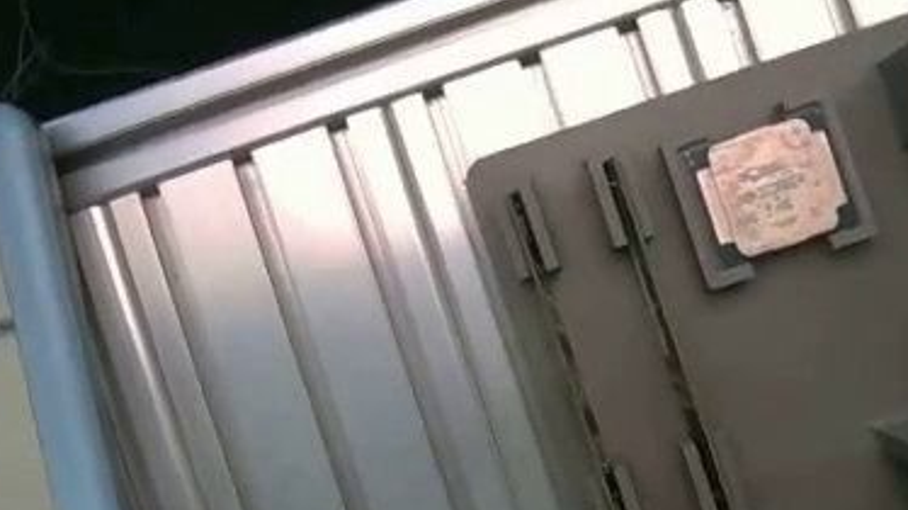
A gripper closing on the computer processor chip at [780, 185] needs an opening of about 4.8 cm.
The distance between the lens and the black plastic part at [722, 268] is 35.0 cm.
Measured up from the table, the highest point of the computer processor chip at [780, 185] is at 2.0 cm.
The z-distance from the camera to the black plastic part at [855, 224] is 34.8 cm.
